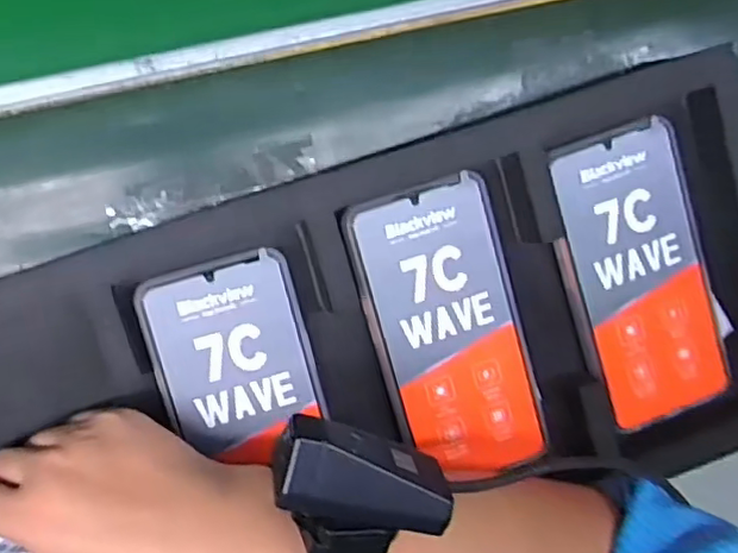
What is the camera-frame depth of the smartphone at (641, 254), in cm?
37.4
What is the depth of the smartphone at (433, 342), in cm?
36.4
